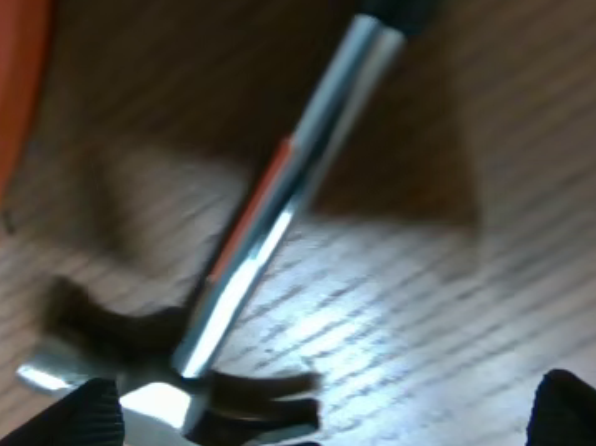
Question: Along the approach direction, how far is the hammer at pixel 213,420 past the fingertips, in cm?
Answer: 2.5

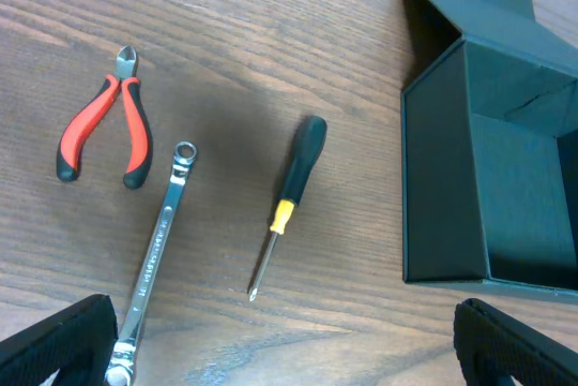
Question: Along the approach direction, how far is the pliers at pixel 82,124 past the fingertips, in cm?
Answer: 15.6

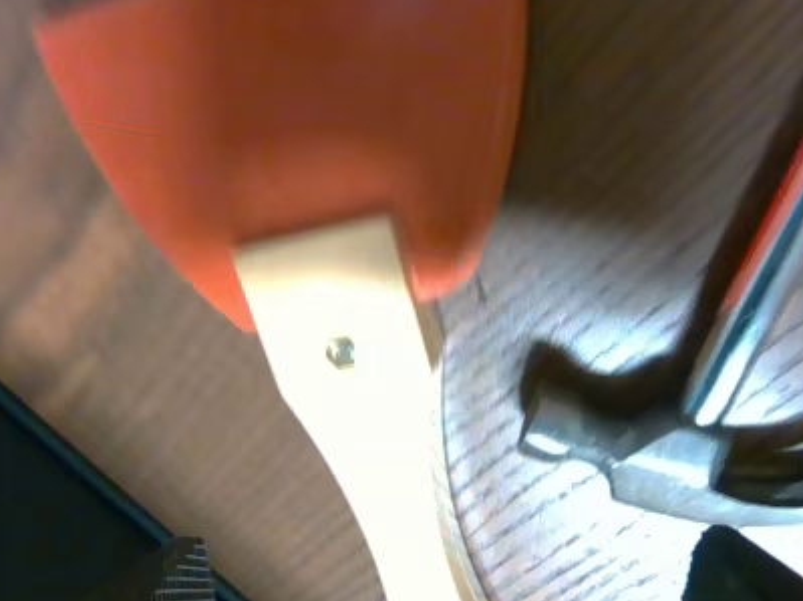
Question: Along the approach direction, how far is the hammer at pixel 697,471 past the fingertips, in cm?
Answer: 3.7

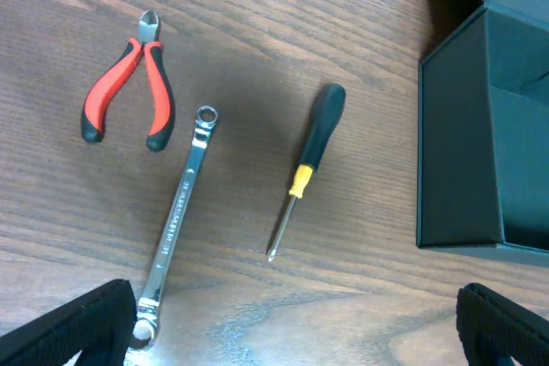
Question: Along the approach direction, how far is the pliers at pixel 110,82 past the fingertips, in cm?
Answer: 16.0

